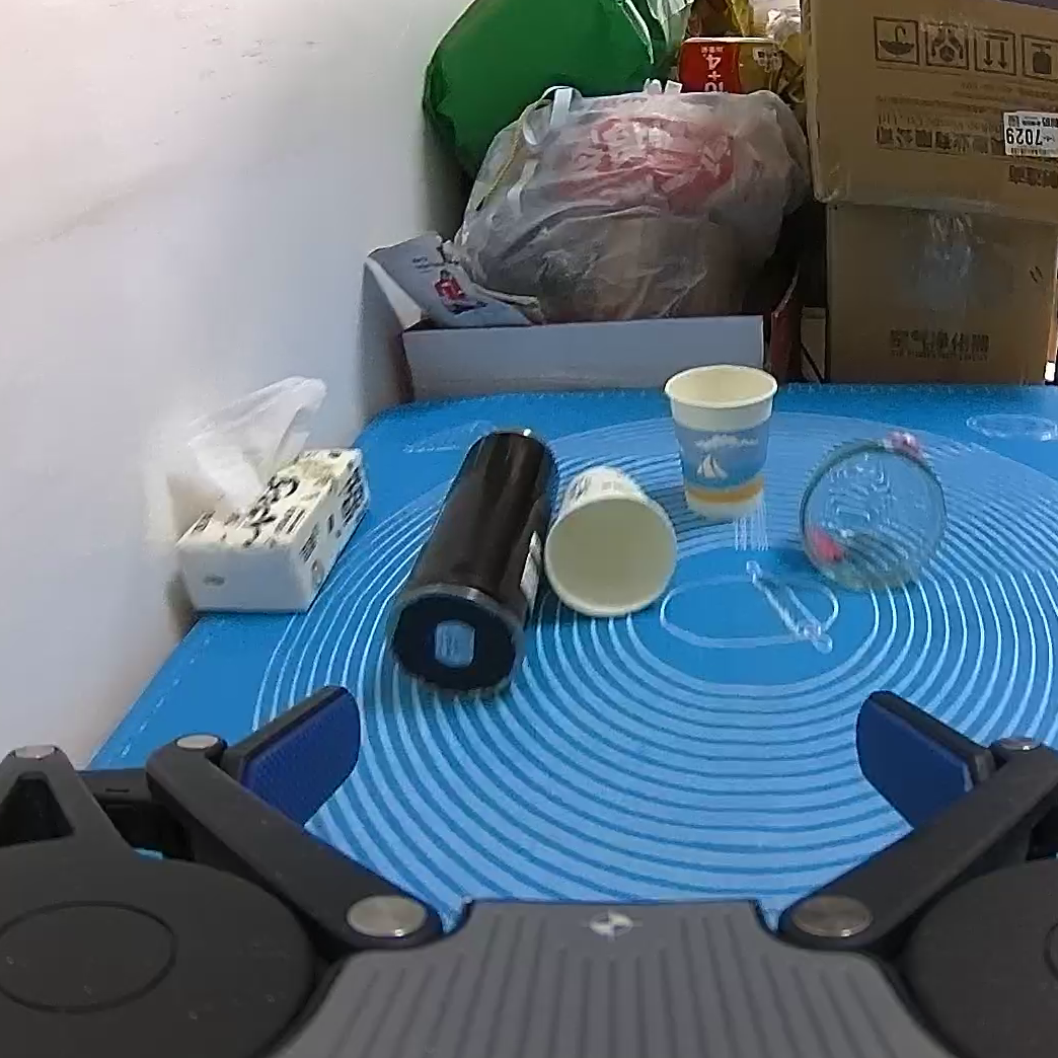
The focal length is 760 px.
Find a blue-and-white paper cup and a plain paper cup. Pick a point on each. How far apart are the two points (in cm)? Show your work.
Blue-and-white paper cup: at (720, 404), depth ≈ 45.1 cm
Plain paper cup: at (612, 542), depth ≈ 40.1 cm
Offset across the image ≈ 10.4 cm
Depth offset = 45.1 - 40.1 = 5.0 cm
Distance = √(offset across the image² + depth offset²) = √(10.4² + 5.0²) = 11.5 cm
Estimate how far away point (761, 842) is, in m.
0.277
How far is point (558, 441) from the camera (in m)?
0.630
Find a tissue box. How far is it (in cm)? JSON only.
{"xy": [269, 555], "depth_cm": 41.9}
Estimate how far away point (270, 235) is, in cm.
53.8
